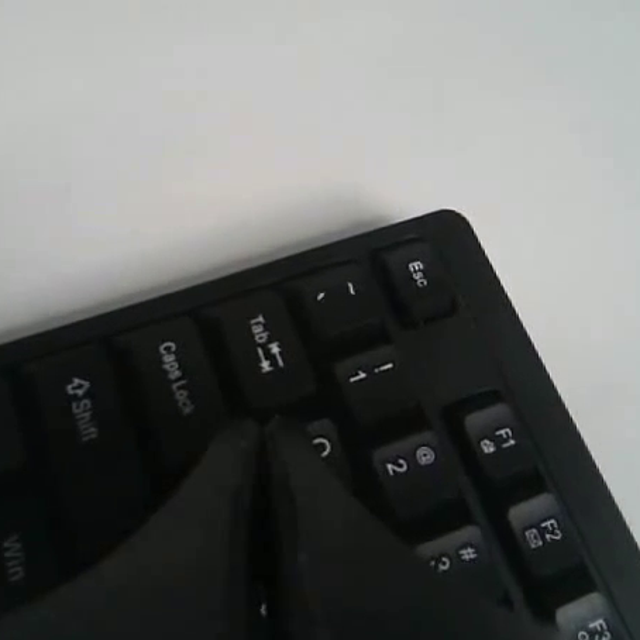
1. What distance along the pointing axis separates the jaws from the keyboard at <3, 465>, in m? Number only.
0.011
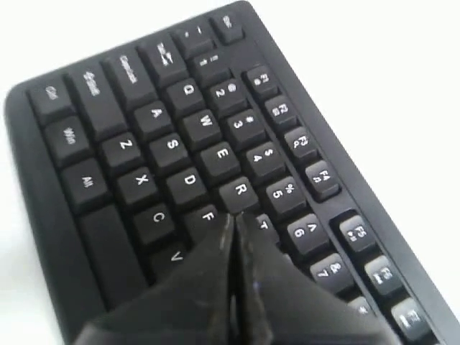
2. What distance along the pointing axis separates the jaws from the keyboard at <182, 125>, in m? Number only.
0.062
